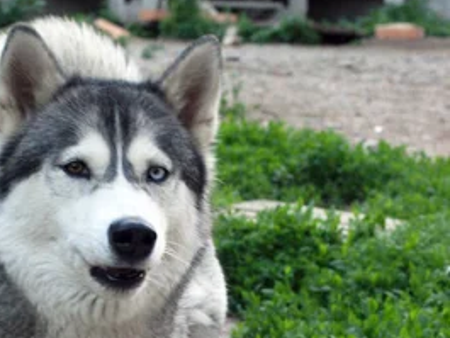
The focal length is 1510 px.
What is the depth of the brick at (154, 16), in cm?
1432.8
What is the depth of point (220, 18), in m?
14.492
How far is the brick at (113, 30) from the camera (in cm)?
1398.4
